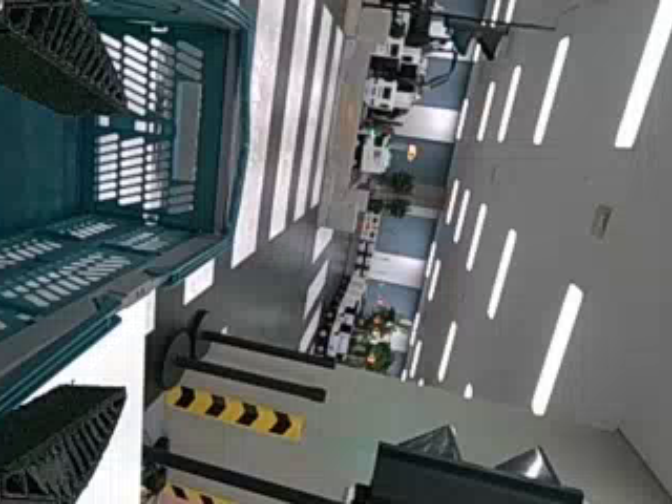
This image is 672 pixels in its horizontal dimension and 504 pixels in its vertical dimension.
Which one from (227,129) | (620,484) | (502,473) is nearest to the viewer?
(227,129)

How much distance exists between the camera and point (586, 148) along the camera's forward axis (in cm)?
441.5

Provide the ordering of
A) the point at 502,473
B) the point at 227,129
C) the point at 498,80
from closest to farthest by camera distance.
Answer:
the point at 227,129 < the point at 502,473 < the point at 498,80

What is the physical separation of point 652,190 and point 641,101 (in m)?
0.803

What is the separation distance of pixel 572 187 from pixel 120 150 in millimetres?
4842

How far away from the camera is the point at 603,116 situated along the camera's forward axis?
4.182 meters

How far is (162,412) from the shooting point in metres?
2.510

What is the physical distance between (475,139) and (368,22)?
5.510 metres

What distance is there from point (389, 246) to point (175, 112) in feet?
46.158

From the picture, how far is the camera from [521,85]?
7444 mm

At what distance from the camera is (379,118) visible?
32.532 ft

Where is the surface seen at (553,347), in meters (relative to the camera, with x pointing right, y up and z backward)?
(1.897, -0.842, -4.161)

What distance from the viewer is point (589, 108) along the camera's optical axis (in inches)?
178.69

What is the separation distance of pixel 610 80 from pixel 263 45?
3.149 m

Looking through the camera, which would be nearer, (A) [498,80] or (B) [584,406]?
(B) [584,406]

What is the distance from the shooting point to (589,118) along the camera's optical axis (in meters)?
4.490

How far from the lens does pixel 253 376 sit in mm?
2424

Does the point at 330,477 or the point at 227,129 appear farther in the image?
the point at 330,477

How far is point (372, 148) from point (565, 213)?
482.0 cm

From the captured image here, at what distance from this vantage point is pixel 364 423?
262.3 centimetres

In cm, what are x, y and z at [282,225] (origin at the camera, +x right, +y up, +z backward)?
(-55.0, 26.5, -457.0)

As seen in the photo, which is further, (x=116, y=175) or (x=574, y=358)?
(x=574, y=358)

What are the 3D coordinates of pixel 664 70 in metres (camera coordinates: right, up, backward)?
(2.264, 1.262, -3.324)
